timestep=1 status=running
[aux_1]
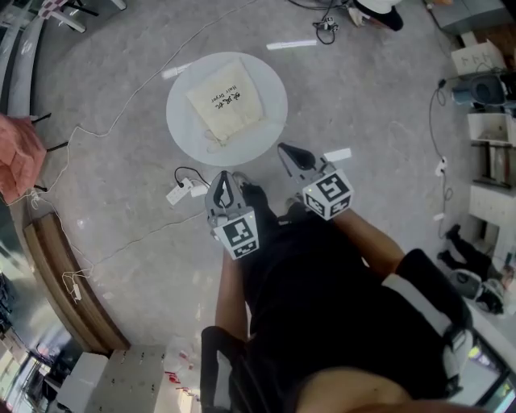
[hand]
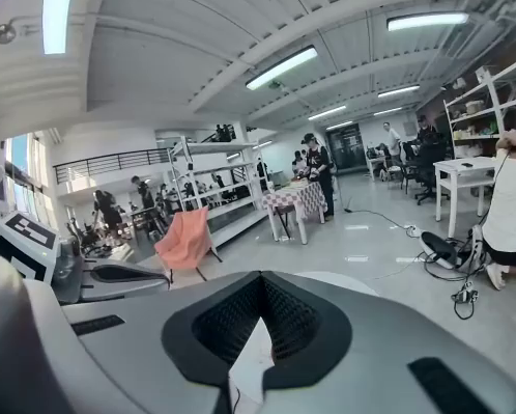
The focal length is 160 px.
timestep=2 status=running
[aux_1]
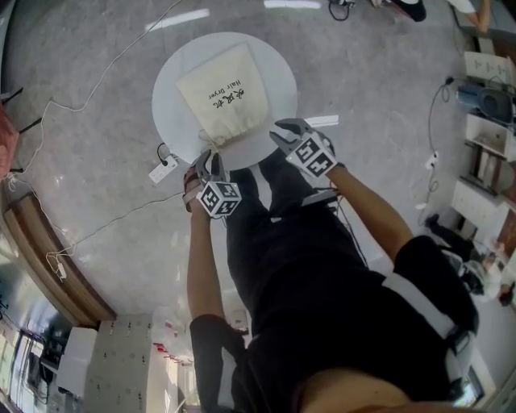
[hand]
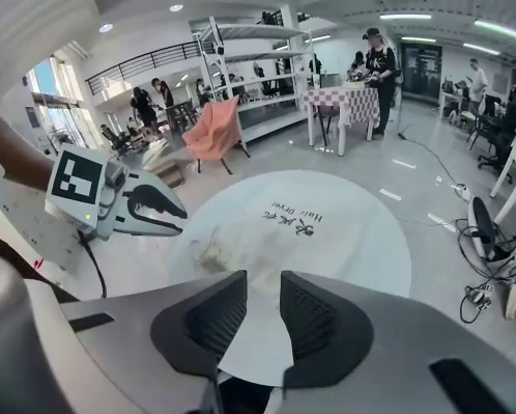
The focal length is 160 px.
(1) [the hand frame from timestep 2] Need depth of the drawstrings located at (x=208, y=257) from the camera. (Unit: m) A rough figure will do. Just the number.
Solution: 0.3
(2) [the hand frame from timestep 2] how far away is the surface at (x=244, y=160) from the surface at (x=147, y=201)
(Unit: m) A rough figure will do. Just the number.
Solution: 2.0
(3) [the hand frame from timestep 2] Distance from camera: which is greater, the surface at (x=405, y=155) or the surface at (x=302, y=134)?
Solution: surface at (x=302, y=134)
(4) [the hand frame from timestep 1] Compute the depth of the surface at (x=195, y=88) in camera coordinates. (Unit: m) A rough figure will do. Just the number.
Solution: 2.1
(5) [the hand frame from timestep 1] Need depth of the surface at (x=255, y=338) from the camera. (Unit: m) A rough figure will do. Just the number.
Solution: 0.4
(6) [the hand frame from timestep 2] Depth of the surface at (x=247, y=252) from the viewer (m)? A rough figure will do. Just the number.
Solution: 0.3
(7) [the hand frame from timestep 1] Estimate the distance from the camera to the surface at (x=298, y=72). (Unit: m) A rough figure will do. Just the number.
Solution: 2.3
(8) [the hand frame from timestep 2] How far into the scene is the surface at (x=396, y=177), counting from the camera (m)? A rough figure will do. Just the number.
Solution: 1.2
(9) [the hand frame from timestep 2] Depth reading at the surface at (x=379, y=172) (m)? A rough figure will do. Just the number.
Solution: 1.3
